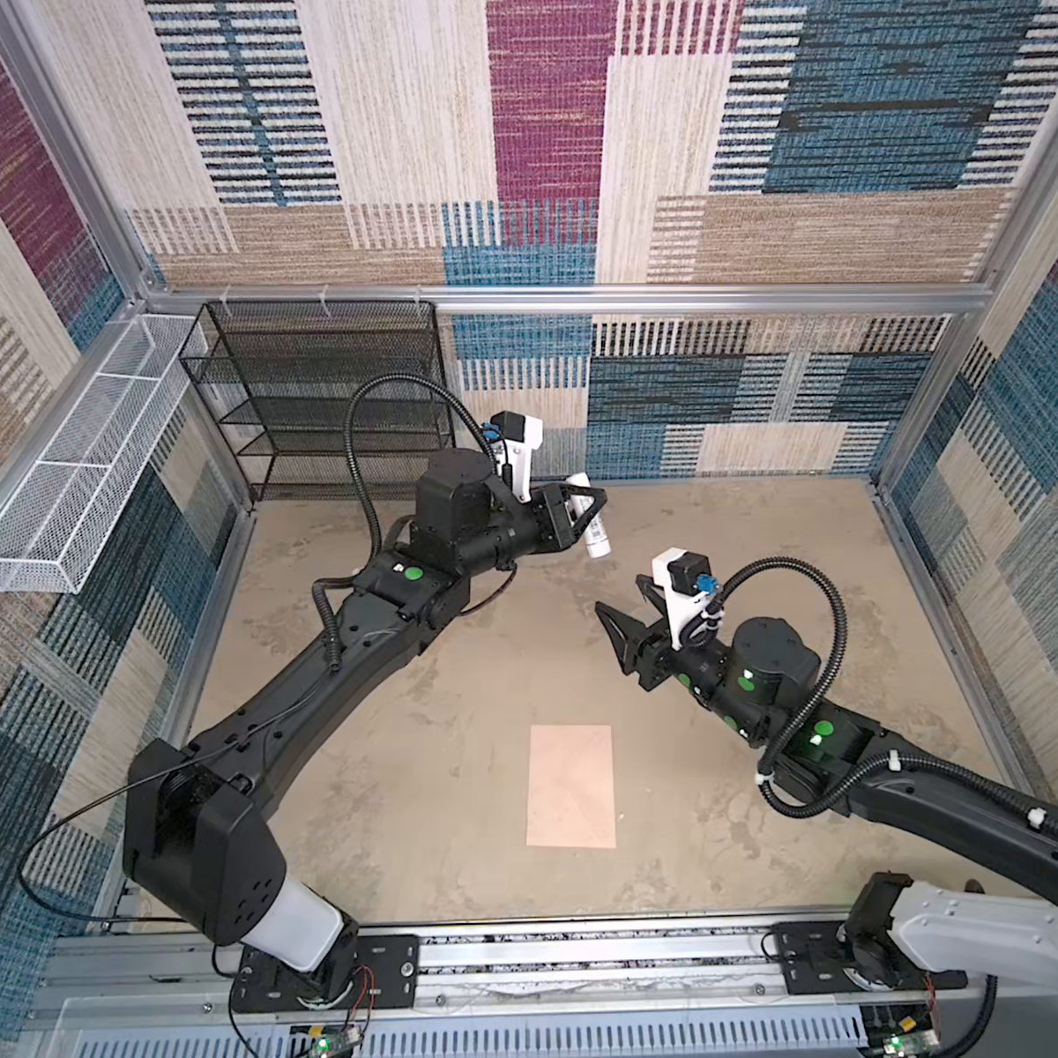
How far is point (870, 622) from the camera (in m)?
1.036
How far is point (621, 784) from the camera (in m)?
0.876
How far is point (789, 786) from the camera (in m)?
0.572
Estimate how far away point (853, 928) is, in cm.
67.6
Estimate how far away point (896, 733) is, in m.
0.554
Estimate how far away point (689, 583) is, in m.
0.597
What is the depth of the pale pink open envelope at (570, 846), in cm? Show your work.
Opposite edges: (525, 845), (615, 848)
Actual span ≈ 11.4 cm
Span in pixels = √((615 - 525)² + (848 - 845)²) = 90 px
Focal length ≈ 670 px
Depth = focal length · actual span / span in pixels = 670 · 11.4 / 90 = 84.9 cm
